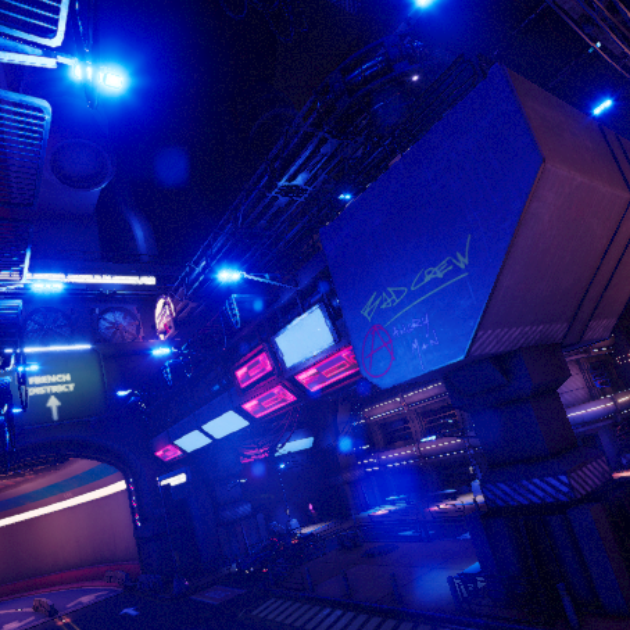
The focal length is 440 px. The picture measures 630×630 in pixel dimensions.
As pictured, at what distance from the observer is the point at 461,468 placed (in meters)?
35.9

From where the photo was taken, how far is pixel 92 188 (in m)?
38.5

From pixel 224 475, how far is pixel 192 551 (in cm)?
604

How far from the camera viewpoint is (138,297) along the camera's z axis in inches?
1596

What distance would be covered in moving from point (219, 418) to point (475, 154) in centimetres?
1829

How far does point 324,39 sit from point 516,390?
7683cm

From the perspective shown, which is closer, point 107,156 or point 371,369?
point 371,369

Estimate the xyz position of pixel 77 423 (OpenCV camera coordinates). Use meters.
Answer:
(-17.50, 8.08, 31.13)

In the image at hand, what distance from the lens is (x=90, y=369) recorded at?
107ft

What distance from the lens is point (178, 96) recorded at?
2821 inches

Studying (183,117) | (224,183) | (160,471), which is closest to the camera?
(160,471)

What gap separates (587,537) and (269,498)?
31.1 meters

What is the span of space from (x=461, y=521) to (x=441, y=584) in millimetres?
11437

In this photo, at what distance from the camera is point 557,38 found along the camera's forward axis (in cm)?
1937

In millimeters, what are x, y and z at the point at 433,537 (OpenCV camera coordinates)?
(6759, 12790, 24359)

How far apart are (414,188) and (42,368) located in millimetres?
29440

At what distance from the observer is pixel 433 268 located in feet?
41.8

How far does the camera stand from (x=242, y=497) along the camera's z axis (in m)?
34.0

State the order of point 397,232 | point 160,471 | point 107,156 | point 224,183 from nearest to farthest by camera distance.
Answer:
point 397,232
point 160,471
point 107,156
point 224,183

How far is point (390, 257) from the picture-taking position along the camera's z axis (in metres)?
13.9

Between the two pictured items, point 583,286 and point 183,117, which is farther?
point 183,117

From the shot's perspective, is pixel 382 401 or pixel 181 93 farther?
pixel 181 93

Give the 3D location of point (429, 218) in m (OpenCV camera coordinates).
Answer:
(3.14, -2.58, 12.87)
